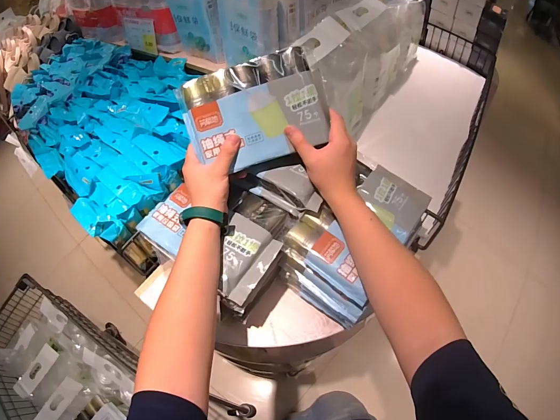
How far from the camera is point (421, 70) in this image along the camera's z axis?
894mm

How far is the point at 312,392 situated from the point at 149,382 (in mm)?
1254

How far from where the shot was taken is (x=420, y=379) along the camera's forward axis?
0.291m

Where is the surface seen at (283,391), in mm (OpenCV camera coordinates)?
(31, 788, 1264)

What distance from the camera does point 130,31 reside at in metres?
0.709

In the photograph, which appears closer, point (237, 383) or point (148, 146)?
point (148, 146)

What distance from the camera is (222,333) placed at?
1.756ft

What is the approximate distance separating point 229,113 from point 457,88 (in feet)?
2.547

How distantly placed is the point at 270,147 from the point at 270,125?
3.2 centimetres

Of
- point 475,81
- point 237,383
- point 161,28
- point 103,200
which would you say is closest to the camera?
point 103,200

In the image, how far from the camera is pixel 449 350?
0.976 feet

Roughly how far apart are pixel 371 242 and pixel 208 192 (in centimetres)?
23.0

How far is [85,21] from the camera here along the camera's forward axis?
2.513 feet

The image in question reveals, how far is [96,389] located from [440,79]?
57.43 inches

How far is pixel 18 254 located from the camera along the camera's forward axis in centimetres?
176.2

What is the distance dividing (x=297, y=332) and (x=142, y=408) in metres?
0.320

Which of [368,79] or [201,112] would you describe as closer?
[201,112]

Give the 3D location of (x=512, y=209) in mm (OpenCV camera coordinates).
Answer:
(1388, -26, 1570)

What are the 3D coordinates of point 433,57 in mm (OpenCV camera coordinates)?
(527, -513, 929)

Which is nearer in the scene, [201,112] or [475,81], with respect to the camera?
[201,112]

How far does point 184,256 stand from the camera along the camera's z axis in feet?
1.298

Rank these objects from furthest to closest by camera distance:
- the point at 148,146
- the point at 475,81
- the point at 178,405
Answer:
1. the point at 475,81
2. the point at 148,146
3. the point at 178,405

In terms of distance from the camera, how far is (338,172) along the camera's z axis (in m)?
0.450
